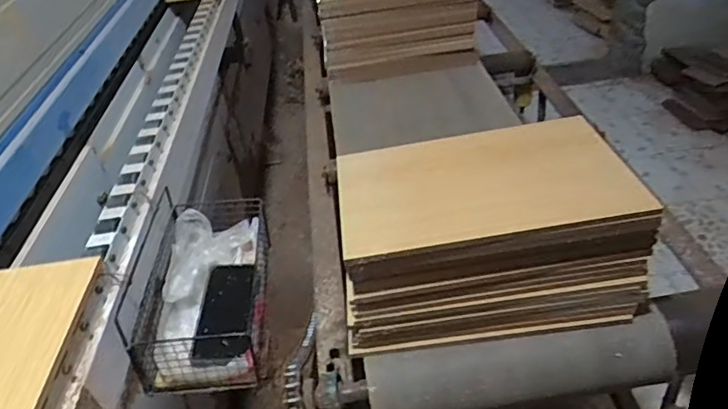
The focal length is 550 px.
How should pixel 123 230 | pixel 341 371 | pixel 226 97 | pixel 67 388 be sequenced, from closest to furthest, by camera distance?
1. pixel 67 388
2. pixel 123 230
3. pixel 341 371
4. pixel 226 97

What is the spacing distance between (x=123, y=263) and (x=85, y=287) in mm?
71

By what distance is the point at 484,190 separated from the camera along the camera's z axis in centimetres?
70.7

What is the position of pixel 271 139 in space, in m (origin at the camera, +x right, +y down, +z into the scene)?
(-0.450, -0.317, 2.695)

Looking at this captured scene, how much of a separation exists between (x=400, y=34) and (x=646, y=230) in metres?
0.947

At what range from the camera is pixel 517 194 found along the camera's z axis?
27.18 inches

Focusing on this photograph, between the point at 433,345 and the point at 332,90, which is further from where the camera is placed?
the point at 332,90

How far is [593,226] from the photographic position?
2.135ft

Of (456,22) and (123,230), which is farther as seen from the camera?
(456,22)

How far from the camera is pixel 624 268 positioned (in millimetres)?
700

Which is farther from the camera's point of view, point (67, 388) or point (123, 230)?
point (123, 230)

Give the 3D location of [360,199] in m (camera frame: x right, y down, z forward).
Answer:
(-0.005, -0.007, 0.739)

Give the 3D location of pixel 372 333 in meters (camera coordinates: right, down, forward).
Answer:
(0.011, 0.168, 0.720)

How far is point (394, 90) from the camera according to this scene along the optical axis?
1412 mm

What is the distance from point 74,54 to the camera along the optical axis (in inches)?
34.60

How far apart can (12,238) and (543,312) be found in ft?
2.156

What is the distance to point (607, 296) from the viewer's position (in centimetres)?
71.6

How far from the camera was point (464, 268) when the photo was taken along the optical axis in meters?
0.678

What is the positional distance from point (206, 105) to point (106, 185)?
0.769 m

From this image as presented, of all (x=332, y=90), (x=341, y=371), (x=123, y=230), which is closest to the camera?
(x=123, y=230)

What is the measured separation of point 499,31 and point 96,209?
5.481 ft

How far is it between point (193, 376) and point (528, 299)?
42.2 cm

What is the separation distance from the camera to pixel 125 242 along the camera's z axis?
662 millimetres
